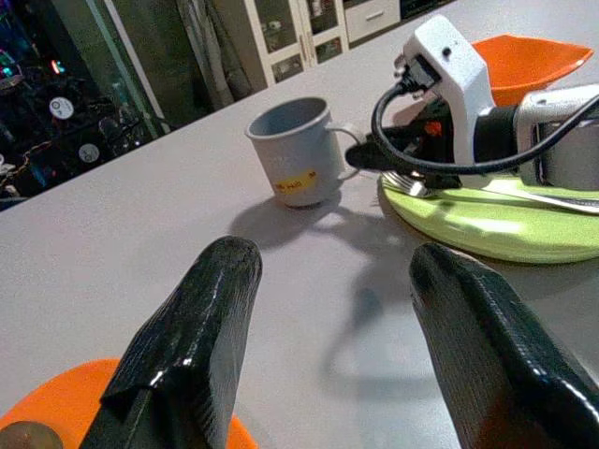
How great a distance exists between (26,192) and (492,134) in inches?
33.88

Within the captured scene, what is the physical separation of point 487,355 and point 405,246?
0.249 m

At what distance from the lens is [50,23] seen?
0.958 meters

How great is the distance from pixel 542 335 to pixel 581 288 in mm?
224

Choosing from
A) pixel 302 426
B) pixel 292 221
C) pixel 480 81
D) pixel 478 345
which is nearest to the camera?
pixel 478 345

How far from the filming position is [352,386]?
0.731 ft

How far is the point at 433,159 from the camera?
0.284 metres

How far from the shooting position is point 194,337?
0.202ft

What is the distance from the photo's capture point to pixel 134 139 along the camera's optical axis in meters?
0.865

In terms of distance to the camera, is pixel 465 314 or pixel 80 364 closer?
pixel 465 314

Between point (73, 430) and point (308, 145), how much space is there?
26.8 cm

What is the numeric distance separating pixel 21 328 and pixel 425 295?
376 millimetres

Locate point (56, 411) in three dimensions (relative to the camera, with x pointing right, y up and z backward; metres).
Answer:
(-0.159, -0.119, -0.241)

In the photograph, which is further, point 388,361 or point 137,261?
point 137,261

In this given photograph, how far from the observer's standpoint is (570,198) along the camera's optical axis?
0.299 m

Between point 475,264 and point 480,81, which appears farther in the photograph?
point 480,81

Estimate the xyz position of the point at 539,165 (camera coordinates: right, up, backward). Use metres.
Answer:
(0.149, 0.038, -0.241)

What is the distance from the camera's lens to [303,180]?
1.184 feet

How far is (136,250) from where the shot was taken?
39.6 cm

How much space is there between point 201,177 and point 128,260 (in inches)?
6.29

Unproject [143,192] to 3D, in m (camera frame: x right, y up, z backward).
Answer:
(-0.216, 0.043, -0.508)

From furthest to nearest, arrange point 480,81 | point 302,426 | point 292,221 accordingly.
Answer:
point 292,221, point 480,81, point 302,426

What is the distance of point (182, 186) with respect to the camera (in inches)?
19.37
